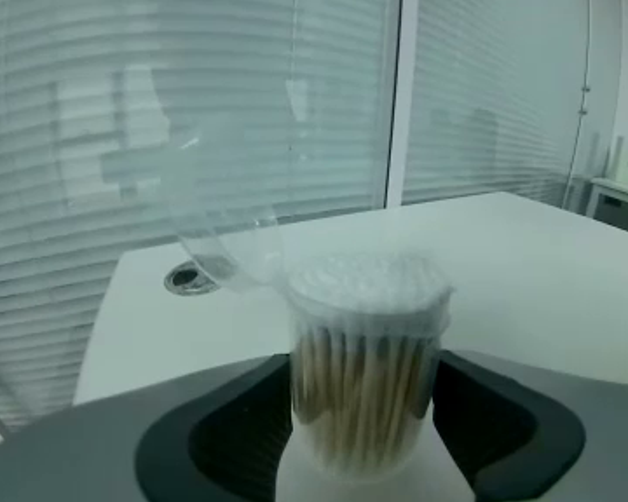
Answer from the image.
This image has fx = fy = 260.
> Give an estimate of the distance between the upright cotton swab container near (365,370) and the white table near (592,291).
11.8 in
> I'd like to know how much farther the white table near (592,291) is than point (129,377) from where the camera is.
1.8 in
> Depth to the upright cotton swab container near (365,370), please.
2.7 in
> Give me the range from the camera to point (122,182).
10.6 in
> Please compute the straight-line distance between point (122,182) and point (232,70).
7.0 in
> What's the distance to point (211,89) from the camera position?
10.5 in
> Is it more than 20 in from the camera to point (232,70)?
no
